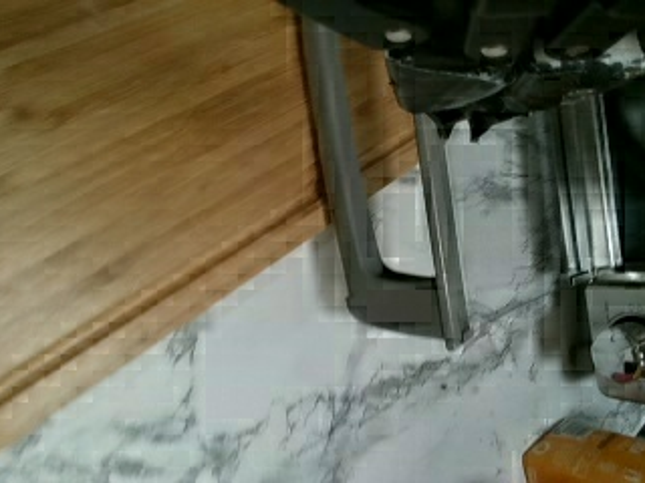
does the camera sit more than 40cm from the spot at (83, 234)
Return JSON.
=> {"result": false}
